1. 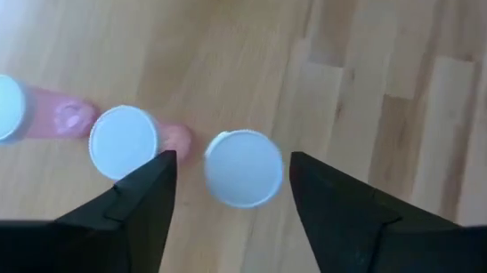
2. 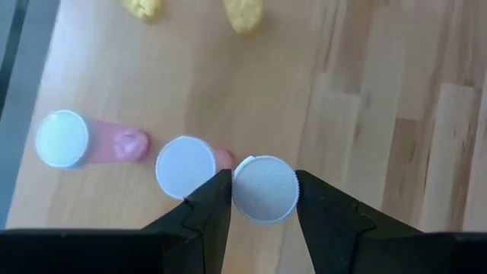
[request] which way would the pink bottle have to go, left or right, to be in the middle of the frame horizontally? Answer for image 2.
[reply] Right.
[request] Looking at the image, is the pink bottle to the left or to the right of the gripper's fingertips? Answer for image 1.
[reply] Left.
